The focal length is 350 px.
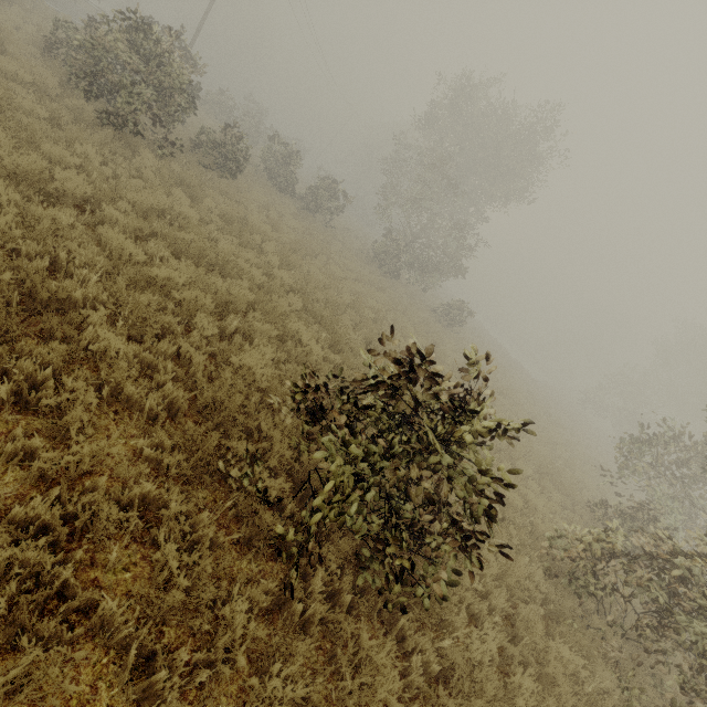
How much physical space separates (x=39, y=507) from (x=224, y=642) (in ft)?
5.84

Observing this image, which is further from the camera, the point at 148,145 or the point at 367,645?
the point at 148,145

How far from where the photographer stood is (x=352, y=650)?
338cm

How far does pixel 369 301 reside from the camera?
14.7 metres

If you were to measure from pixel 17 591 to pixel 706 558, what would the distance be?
911 centimetres

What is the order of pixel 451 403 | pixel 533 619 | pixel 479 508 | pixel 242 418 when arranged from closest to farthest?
pixel 479 508, pixel 451 403, pixel 242 418, pixel 533 619

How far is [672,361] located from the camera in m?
33.9

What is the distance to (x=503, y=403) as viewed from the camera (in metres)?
16.9

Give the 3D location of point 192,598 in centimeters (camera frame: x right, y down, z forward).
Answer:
(-130, 198, 286)

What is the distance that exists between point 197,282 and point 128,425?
3.44 meters

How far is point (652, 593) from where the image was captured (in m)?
5.98

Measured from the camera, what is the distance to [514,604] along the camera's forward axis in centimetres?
612

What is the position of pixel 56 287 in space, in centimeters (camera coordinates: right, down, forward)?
(-376, -83, 448)

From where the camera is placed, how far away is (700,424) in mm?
30578

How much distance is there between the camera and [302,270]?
1255 centimetres

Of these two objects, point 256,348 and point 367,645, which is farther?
point 256,348

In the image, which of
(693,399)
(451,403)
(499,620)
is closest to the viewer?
(451,403)

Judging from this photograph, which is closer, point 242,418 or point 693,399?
point 242,418

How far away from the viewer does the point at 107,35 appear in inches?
399
